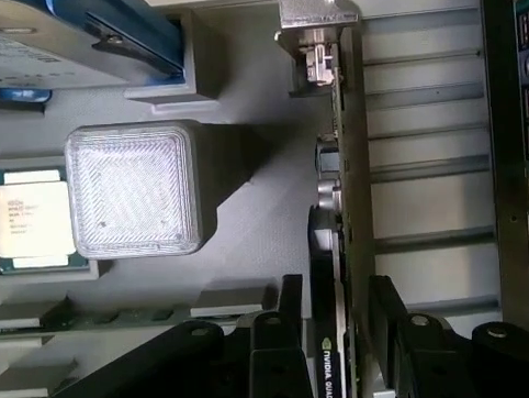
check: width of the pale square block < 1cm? no
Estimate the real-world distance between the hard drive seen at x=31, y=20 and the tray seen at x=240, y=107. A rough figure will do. 12cm
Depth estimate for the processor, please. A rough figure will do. 21cm
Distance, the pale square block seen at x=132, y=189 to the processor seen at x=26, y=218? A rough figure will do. 16cm
